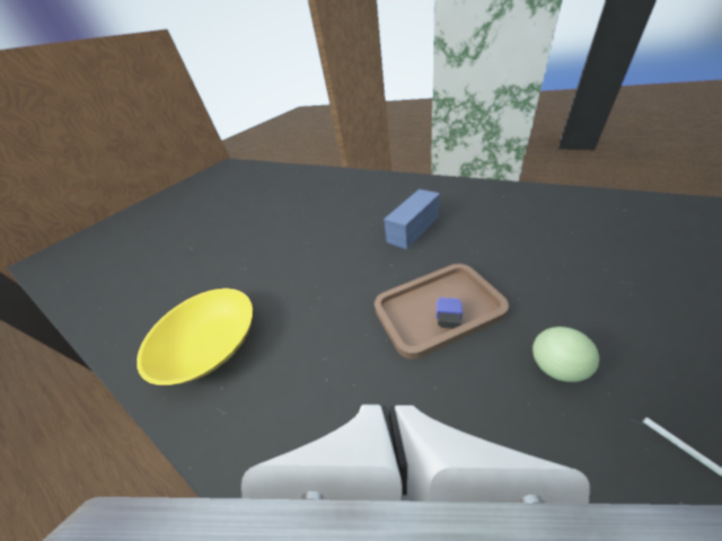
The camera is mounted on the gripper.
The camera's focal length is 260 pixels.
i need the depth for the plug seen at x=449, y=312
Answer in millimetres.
271 millimetres

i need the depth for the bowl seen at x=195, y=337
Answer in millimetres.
319 millimetres

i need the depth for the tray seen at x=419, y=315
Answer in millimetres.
292 millimetres

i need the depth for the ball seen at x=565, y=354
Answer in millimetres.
201 millimetres

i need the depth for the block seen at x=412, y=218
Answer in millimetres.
365 millimetres

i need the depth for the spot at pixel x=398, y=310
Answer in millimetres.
301 millimetres

